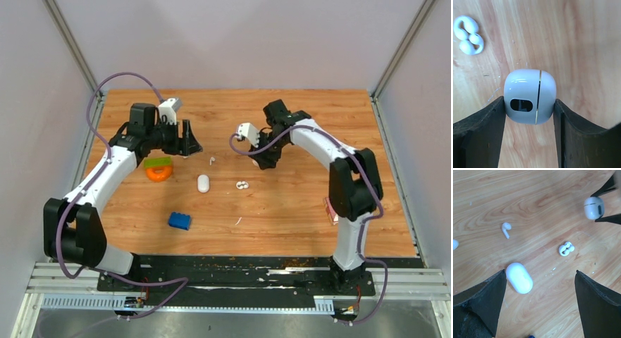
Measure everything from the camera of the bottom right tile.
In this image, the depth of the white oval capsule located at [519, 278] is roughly 294mm.
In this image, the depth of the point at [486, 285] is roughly 103mm.
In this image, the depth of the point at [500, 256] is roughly 304mm.
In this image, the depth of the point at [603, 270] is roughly 427mm.
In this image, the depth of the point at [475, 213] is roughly 286mm.
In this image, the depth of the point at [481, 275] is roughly 288mm.
